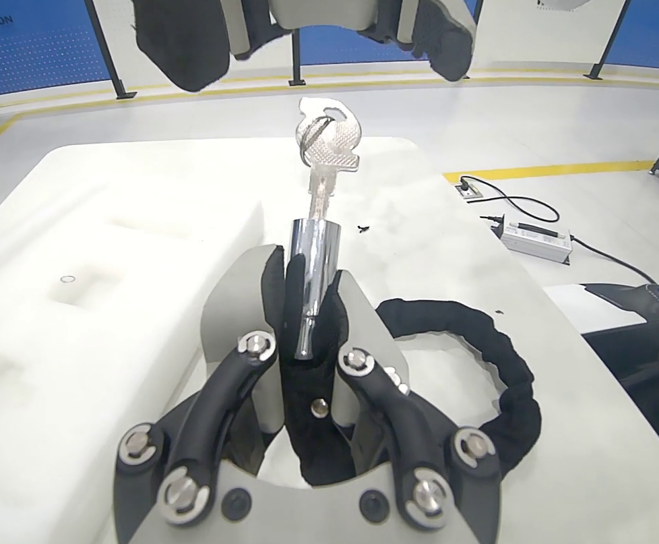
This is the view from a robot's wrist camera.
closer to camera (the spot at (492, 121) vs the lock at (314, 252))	The lock at (314, 252)
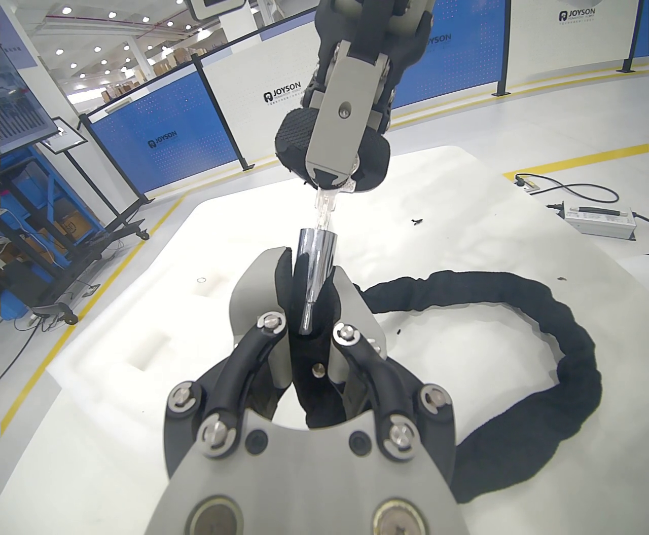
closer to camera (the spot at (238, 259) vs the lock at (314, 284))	The lock at (314, 284)
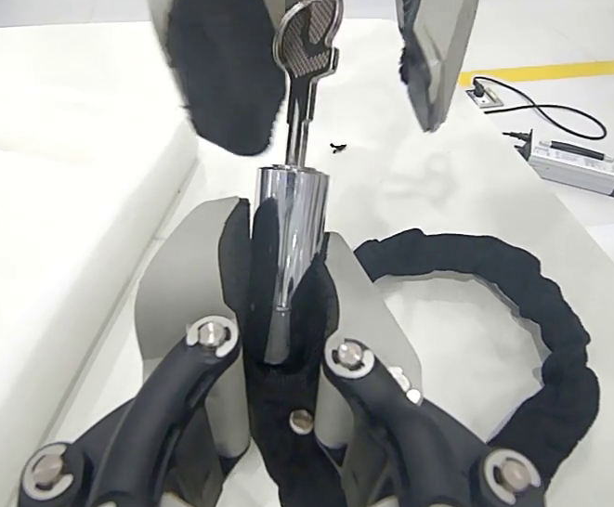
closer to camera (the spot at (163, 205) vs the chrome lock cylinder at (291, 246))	The chrome lock cylinder at (291, 246)
